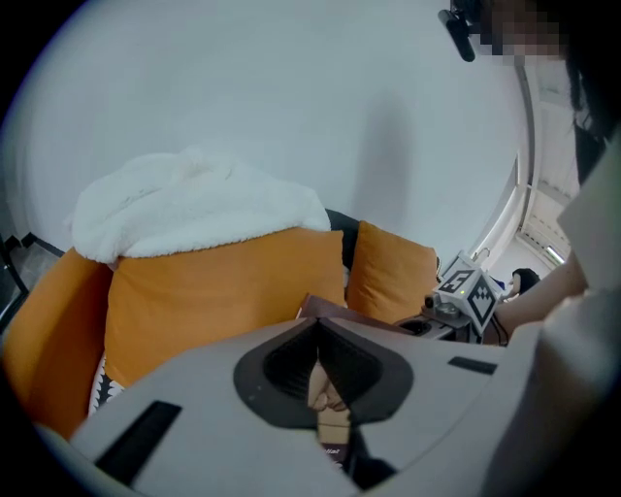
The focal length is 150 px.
Query: Need to know if point (219, 196) is further from the camera than point (208, 328).
Result: yes
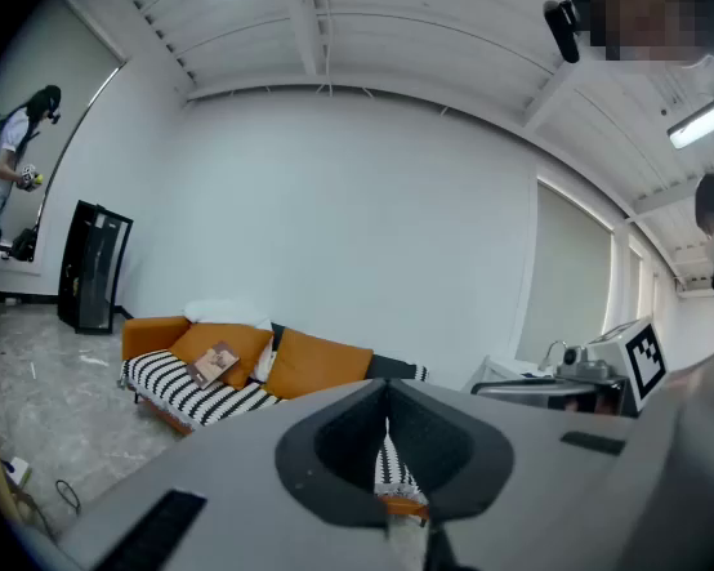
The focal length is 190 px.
Query: Need to know if point (513, 170) is further from the camera than point (275, 134).
Result: no
